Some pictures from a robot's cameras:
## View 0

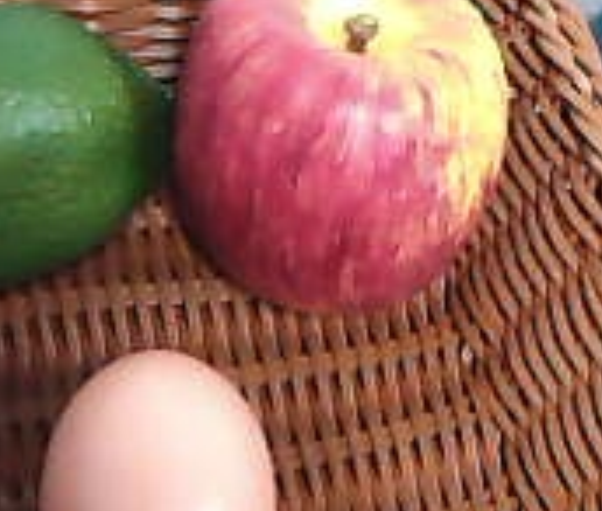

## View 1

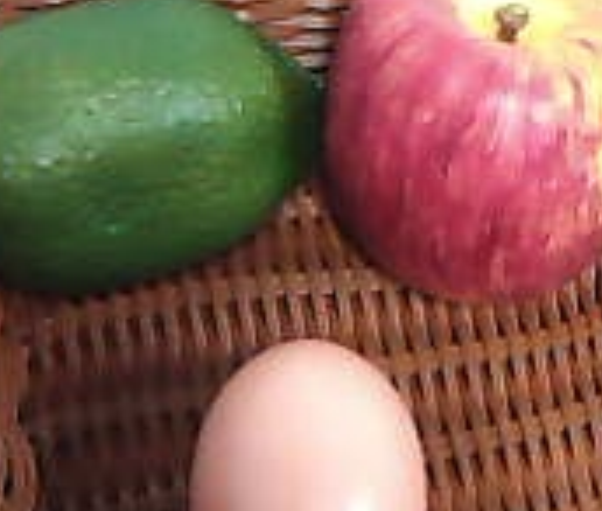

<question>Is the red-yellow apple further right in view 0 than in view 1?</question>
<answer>no</answer>
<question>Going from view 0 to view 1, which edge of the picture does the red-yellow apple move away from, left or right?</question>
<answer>left</answer>
